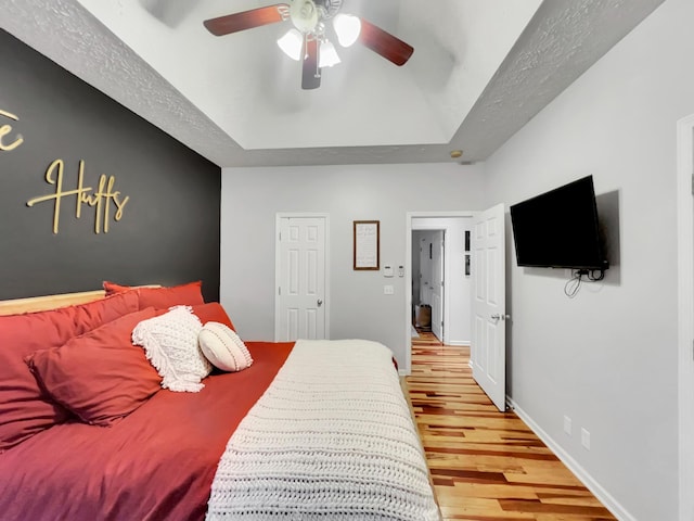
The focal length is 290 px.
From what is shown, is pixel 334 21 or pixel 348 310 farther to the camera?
pixel 348 310

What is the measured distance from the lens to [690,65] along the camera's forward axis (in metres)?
1.22

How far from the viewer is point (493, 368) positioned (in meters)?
2.75

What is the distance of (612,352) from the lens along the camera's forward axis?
1.63 meters

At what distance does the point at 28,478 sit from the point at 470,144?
3501 mm

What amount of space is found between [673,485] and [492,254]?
1888 millimetres

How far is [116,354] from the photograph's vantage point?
1.30m

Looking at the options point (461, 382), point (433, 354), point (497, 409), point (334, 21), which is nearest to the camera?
point (334, 21)

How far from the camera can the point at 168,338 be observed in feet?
4.94

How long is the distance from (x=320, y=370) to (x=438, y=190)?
2593 millimetres

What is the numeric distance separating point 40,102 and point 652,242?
3.35 metres

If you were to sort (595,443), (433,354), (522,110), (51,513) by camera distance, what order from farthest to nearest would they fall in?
(433,354)
(522,110)
(595,443)
(51,513)

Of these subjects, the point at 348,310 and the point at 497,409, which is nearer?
the point at 497,409

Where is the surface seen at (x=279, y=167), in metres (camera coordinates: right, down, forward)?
(-0.83, -1.14, 3.53)

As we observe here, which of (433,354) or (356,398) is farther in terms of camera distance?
(433,354)

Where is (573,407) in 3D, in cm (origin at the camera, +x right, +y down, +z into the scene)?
(152, 99, 193)

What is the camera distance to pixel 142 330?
147 centimetres

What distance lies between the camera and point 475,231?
10.8ft

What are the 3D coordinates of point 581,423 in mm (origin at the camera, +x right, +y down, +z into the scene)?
(1512, 1051, 1849)

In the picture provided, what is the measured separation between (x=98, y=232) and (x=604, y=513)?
356 centimetres

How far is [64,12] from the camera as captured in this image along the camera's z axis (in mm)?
1374

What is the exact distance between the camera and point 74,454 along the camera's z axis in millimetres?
985

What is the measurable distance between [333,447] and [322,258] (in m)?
2.63
